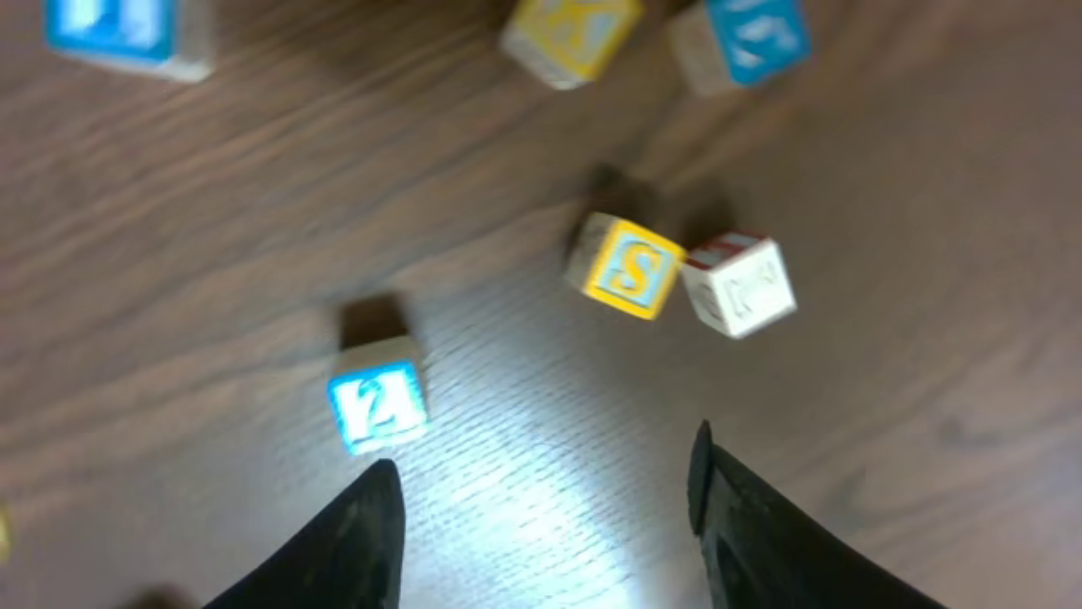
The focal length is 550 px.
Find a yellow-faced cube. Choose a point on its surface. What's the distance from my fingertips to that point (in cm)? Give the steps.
Where the fingertips would meet: at (534, 503), depth ≈ 9.5 cm
Yellow-faced cube: at (626, 263), depth ≈ 19.7 cm
Forward = object depth - fingertip depth = 19.7 - 9.5 = 10.2 cm
Right of the fingertips ≈ 3.3 cm
Down from the fingertips ≈ -4.9 cm
Total distance = sqrt(forward^2 + right^2 + down^2) = sqrt(10.2^2 + 3.3^2 + (-4.9)^2) = 11.8 cm
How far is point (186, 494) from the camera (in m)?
0.216
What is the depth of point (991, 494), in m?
0.308
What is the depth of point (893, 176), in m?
0.246
